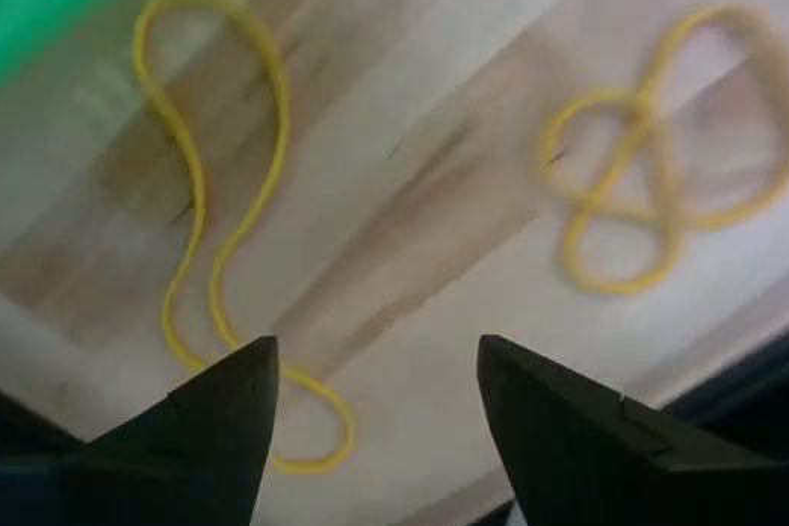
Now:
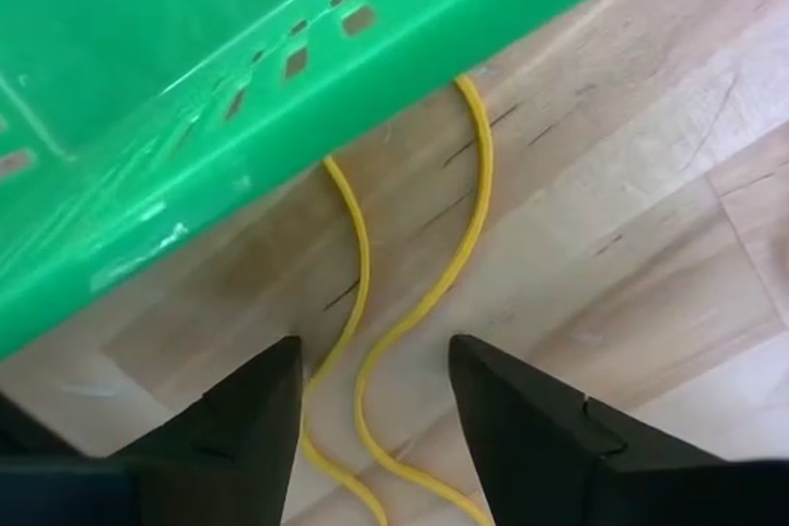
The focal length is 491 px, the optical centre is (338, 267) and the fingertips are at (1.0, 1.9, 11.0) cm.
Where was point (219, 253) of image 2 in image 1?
[75, 181]
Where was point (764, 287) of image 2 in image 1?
[517, 180]
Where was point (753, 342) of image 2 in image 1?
[518, 227]
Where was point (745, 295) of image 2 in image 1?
[506, 187]
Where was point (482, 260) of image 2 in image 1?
[293, 174]
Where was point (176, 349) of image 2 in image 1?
[50, 270]
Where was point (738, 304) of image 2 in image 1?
[501, 195]
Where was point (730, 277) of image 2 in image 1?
[493, 173]
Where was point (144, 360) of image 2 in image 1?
[24, 283]
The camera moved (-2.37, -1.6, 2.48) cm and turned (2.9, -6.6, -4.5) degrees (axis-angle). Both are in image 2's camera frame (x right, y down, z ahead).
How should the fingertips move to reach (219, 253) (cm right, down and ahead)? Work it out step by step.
Same point in image 1: (75, 181)
Lens distortion: small
With the camera's turn undone = (75, 181) rotated by (-2.9, 6.6, 4.5) degrees = (152, 193)
Shift in x = 152 - 219 = -67 px
Pixels from centre = 152 - 338 = -186 px
Depth = (focal length × move right - pixels from centre × move ahead) / shift = (491 × (-2.37) - (-186) × 2.48) / (-67) = (-1163.67 - (-461.28)) / (-67) = -702.39 / (-67) = 10.5 cm
Right of the camera = (x - centre x) × depth / focal length = (219 - 338) × 10.5 / 491 = -2.5 cm
Down from the camera = (y - centre y) × depth / focal length = (253 - 267) × 10.5 / 491 = -0.3 cm
From the fingertips = (right, down, depth) - fingertips = (-2.5, -0.3, 10.5) - (1.0, 1.9, 11.0) = (-3.5, -2.2, -0.5) cm
Is that point where the fingertips would close? no
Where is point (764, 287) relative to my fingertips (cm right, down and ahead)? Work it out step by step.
Same point in image 1: (517, 180)
Lens distortion: small
With the camera's turn undone = (517, 180) rotated by (-2.9, 6.6, 4.5) degrees = (588, 219)
Shift in x = 588 - 764 = -176 px
Pixels from centre = 588 - 338 = 250 px
Depth = (focal length × move right - pixels from centre × move ahead) / shift = (491 × (-2.37) - 250 × 2.48) / (-176) = (-1163.67 - 620) / (-176) = -1783.67 / (-176) = 10.1 cm
Right of the camera = (x - centre x) × depth / focal length = (764 - 338) × 10.1 / 491 = 8.8 cm
Down from the camera = (y - centre y) × depth / focal length = (287 - 267) × 10.1 / 491 = 0.4 cm
From the fingertips = (right, down, depth) - fingertips = (8.8, 0.4, 10.1) - (1.0, 1.9, 11.0) = (7.8, -1.5, -0.9) cm
Is that point where the fingertips would close? no
